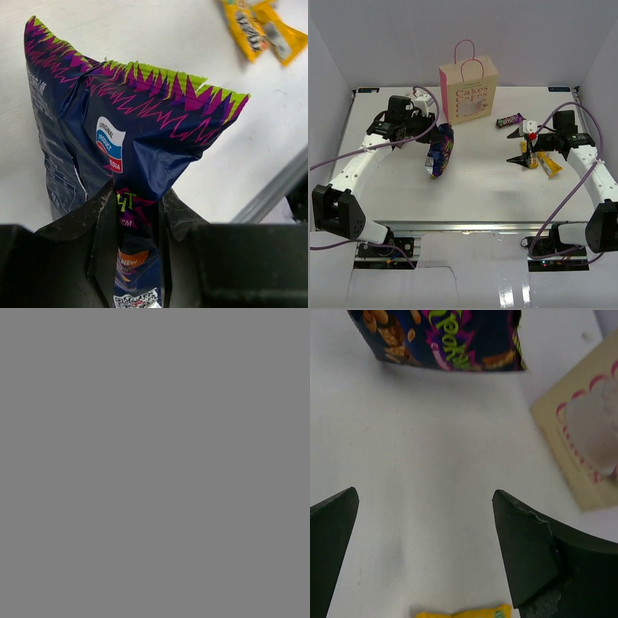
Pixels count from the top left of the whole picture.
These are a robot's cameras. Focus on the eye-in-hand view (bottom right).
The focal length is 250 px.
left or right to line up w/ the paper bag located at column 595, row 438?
right
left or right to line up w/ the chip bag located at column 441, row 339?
right
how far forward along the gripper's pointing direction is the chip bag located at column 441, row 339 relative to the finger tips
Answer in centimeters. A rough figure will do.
approximately 22 centimeters
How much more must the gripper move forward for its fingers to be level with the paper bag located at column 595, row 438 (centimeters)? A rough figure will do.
approximately 17 centimeters
